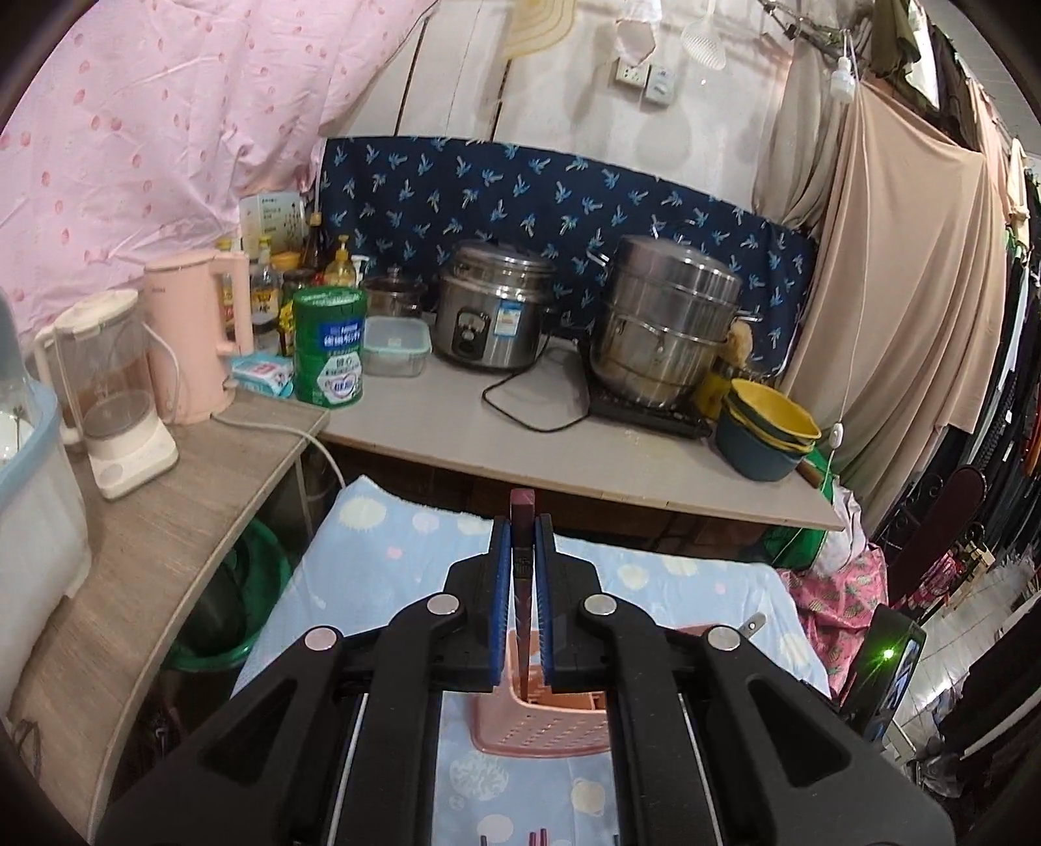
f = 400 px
Operator: Can I get the width of the rice cooker? Tell me briefly.
Robot: Something like 23.0 cm.
Operator: In terms of distance to the camera, which is greater: the rice cooker or the dark red chopstick? Tell me briefly.
Robot: Looks like the rice cooker.
Operator: When you look at this picture and think about how far things are from the camera, which would you say is nearer, the steel steamer pot or the pink perforated utensil basket? Tell me briefly.
Robot: That would be the pink perforated utensil basket.
Operator: Which of these two is further from the camera: the pink kettle, the green tin? Tell me briefly.
Robot: Farther: the green tin
